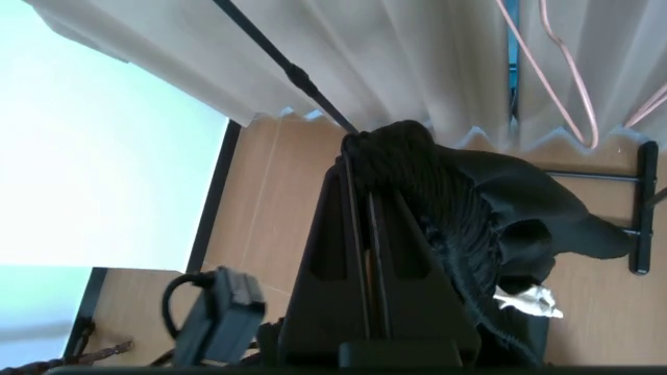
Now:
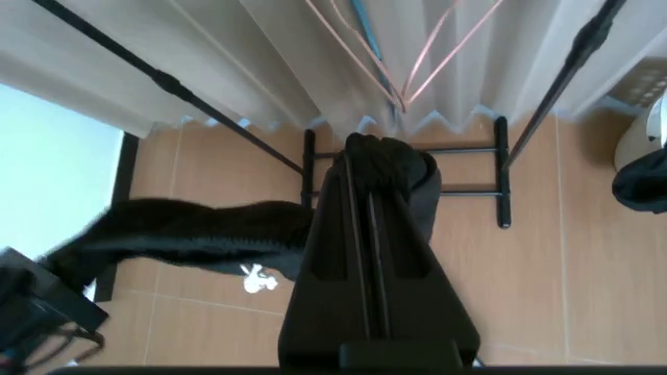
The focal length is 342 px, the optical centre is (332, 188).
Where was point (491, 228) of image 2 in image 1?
[620, 272]
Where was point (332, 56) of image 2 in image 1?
[458, 59]
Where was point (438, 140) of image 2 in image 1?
[560, 160]
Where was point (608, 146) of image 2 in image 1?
out of view
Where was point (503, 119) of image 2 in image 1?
[653, 144]
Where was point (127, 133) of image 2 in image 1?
[232, 121]
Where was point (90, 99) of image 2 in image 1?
[207, 87]
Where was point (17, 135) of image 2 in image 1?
[146, 115]
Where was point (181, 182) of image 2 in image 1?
[275, 173]
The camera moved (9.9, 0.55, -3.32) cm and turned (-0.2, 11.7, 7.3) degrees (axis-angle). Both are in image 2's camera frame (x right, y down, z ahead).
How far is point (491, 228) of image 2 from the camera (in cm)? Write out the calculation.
In image 1: (620, 272)
Lens distortion: small
Without the rotation = (620, 272) rotated by (0.2, -11.7, -7.3) degrees = (524, 231)
Parallax in x = 524 - 491 = 33 px
Pixels from centre = 524 - 332 = 192 px
Depth = (focal length * move right - pixels from centre * move ahead) / parallax = (342 * 9.9 - 192 * (-3.32)) / 33 = (3385.8 - (-637.44)) / 33 = 4023.24 / 33 = 121.9 cm
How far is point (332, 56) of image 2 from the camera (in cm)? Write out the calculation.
In image 1: (458, 59)
Lens distortion: small
Without the rotation = (458, 59) rotated by (0.2, -11.7, -7.3) degrees = (367, 54)
Parallax in x = 367 - 332 = 35 px
Pixels from centre = 367 - 332 = 35 px
Depth = (focal length * move right - pixels from centre * move ahead) / parallax = (342 * 9.9 - 35 * (-3.32)) / 35 = (3385.8 - (-116.2)) / 35 = 3502 / 35 = 100.1 cm
